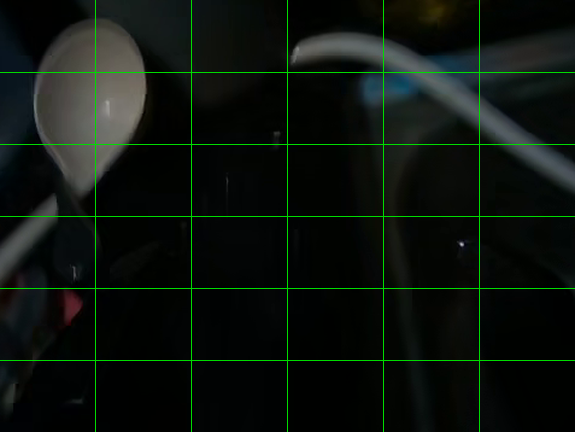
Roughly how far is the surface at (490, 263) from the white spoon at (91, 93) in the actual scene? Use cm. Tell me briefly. Approximately 23.5 centimetres.
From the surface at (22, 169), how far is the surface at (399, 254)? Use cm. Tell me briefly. Straight line: 23.2 centimetres.
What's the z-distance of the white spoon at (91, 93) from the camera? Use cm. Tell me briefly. It's about 26.4 centimetres away.
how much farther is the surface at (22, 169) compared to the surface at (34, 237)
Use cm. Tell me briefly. 7.7 centimetres, approximately.
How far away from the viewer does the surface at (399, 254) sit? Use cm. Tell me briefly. Estimated at 23.9 centimetres.
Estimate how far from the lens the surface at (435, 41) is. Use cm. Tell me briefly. Estimated at 30.3 centimetres.
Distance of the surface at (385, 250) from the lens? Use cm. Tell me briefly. About 23.2 centimetres.
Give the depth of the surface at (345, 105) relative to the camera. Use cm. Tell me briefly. Somewhere near 29.1 centimetres.
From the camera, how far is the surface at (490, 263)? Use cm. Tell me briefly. Approximately 9.9 centimetres.
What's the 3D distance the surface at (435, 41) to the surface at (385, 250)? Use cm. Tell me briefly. I get 15.0 centimetres.
